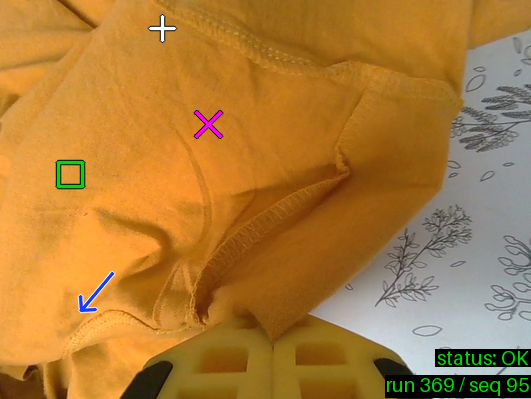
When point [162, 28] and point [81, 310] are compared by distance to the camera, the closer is point [162, 28].
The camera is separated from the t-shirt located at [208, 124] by thirteen centimetres.
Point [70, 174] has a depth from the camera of fourteen centimetres.
